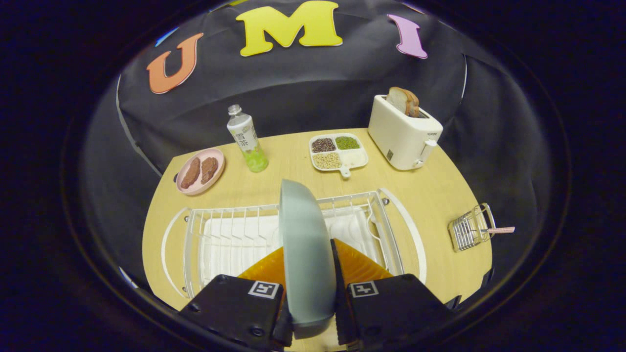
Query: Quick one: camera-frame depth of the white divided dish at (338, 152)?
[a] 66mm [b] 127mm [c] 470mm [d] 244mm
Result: [c]
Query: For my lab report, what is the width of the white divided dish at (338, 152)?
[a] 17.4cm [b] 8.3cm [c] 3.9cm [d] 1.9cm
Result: [a]
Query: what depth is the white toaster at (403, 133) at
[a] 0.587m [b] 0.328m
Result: [b]
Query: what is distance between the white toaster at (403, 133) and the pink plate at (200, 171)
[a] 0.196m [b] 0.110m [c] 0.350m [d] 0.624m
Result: [d]
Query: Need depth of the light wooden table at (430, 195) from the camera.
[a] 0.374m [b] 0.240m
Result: [a]
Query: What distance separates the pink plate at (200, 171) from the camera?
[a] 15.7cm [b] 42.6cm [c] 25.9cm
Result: [b]
